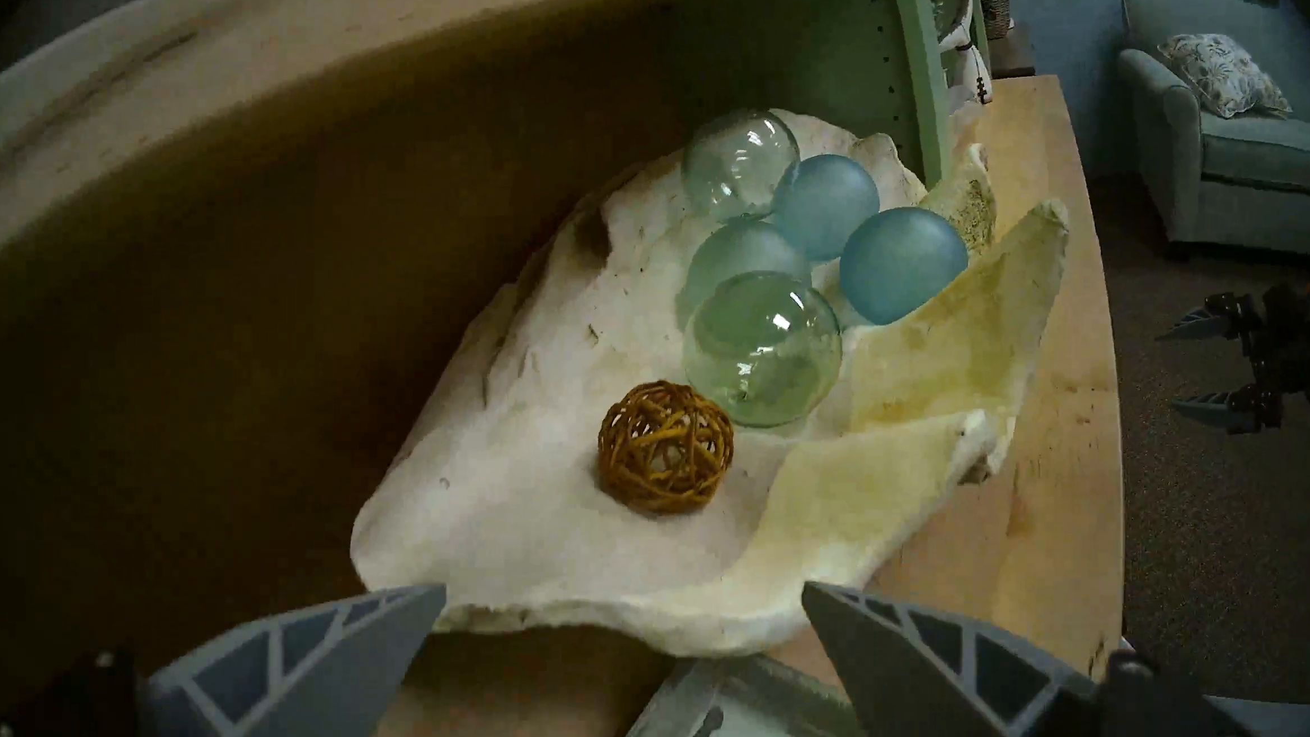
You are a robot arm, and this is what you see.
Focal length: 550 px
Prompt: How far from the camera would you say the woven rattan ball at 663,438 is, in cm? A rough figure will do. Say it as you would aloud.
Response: twenty-nine centimetres

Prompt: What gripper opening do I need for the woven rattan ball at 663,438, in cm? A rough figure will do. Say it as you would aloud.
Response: seven centimetres

